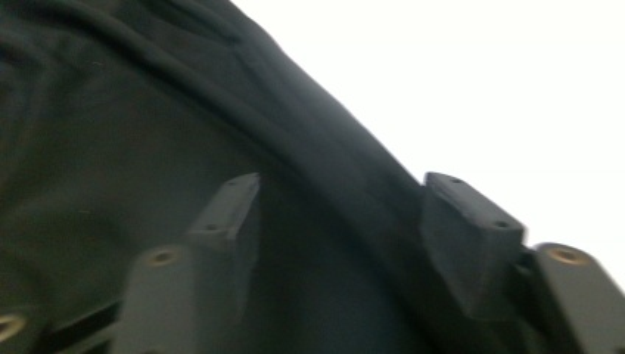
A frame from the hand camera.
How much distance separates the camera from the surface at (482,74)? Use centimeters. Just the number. 17.6
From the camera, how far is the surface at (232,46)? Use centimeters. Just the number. 18.6
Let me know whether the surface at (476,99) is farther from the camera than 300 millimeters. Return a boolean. false
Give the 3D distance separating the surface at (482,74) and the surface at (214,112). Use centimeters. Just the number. 14.7
